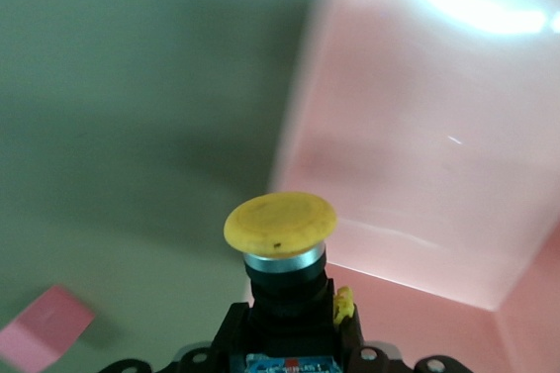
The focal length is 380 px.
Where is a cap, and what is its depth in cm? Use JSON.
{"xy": [280, 224], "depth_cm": 13.0}
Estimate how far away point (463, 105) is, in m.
0.295
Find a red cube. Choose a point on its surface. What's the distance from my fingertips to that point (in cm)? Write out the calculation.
Where the fingertips would meet: at (293, 321), depth ≈ 16.4 cm
Red cube: at (45, 327), depth ≈ 40.3 cm
Forward = object depth - fingertip depth = 40.3 - 16.4 = 23.9 cm
Right of the fingertips ≈ -28.0 cm
Down from the fingertips ≈ 9.5 cm
Straight-line distance = sqrt(forward^2 + right^2 + down^2) = sqrt(23.9^2 + (-28.0)^2 + 9.5^2) = 38.0 cm
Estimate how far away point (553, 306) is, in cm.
30.6
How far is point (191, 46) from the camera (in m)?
0.300
